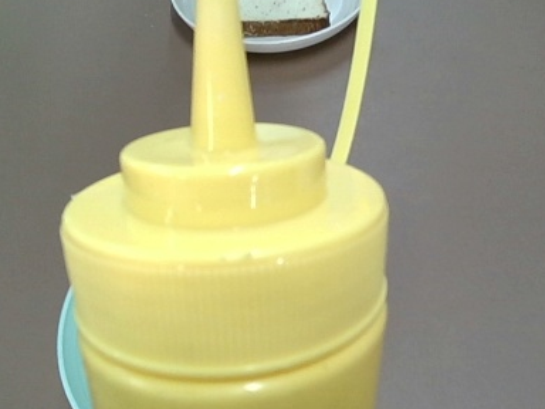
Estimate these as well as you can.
Which sits in front relative to the camera, the surface at (85, 93) or the surface at (168, 166)? The surface at (168, 166) is nearer the lens.
If you measured straight from the surface at (541, 128) to the surface at (168, 166) with a ruler, what would you get? Round it. Somewhere around 43 cm.
I'm checking: the surface at (189, 189) further than 20 cm from the camera? no
